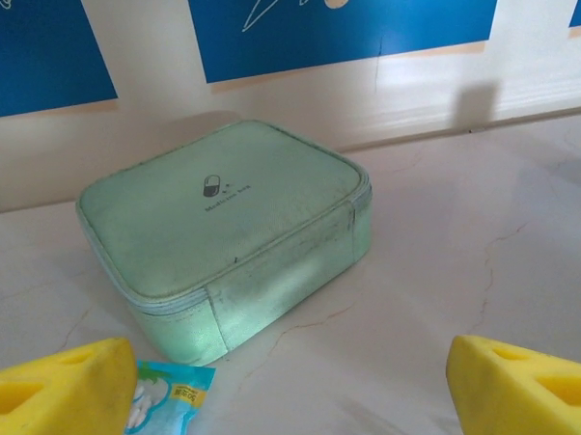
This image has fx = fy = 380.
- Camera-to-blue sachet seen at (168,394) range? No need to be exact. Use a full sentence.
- Relative to the camera, the blue sachet seen at (168,394) sits at a depth of 29 centimetres.
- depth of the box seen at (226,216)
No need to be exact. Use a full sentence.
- The box seen at (226,216) has a depth from the camera of 35 centimetres.
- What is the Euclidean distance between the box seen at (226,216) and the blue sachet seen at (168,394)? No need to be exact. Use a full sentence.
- The Euclidean distance from the box seen at (226,216) to the blue sachet seen at (168,394) measures 16 centimetres.
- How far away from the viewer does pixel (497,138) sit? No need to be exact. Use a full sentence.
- From the lens, pixel (497,138) is about 58 centimetres away.
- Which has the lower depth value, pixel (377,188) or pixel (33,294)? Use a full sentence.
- Of pixel (33,294) and pixel (377,188), the one nearer the lens is pixel (33,294).
